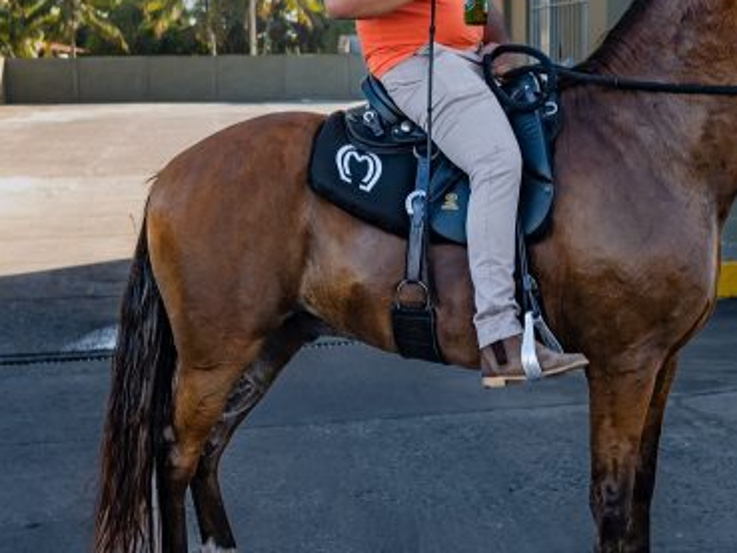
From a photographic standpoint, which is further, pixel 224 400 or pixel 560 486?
pixel 560 486

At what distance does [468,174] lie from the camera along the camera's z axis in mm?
3944

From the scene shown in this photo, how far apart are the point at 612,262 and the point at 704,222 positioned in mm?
325

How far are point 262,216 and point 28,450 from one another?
2.89 m

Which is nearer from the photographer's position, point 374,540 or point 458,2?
point 458,2

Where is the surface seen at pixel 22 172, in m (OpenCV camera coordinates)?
(-5.28, -1.61, 20.98)

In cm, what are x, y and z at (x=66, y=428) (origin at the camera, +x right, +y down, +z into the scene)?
(-152, 77, 698)

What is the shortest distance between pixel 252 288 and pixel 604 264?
1105 millimetres

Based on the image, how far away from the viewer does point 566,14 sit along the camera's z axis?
40.7 feet

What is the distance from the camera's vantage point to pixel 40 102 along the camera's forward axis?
55587 mm

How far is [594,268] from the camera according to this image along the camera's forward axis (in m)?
3.90

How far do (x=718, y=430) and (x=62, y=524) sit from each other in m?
3.11

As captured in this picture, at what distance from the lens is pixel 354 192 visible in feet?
13.4

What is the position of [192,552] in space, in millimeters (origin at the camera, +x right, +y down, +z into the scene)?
(-639, 1008, 5022)

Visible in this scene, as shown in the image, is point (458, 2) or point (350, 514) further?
point (350, 514)

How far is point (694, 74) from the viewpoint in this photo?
13.2ft

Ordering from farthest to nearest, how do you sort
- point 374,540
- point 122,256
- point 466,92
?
point 122,256 → point 374,540 → point 466,92

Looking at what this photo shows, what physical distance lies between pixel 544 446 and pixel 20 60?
52.9 metres

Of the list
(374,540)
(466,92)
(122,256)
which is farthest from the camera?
(122,256)

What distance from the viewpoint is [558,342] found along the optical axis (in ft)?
13.1

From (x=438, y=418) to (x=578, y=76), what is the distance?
10.4ft

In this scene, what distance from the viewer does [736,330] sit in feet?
29.4

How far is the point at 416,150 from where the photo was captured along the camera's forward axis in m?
4.08
